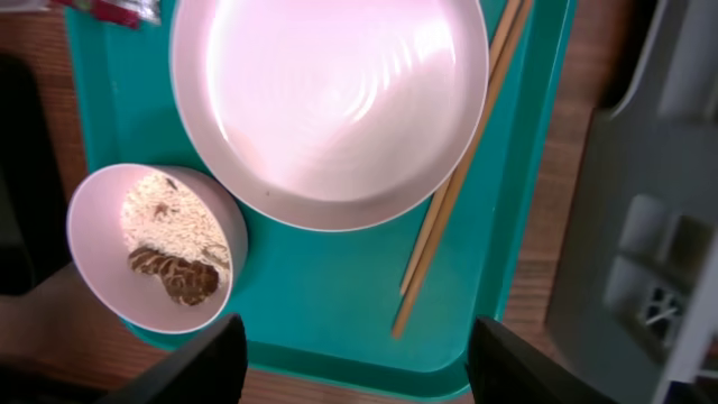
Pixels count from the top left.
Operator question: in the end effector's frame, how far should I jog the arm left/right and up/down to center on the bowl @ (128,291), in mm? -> It's 168 millimetres left and 100 millimetres down.
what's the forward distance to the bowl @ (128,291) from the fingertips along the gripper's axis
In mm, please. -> 141 millimetres from the fingertips.
